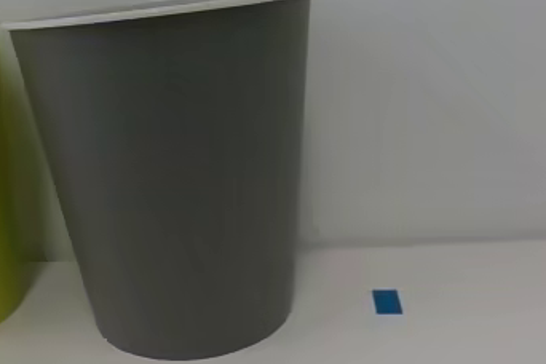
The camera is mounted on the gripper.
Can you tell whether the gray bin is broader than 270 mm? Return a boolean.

False

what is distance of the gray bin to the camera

It's 368 mm away.

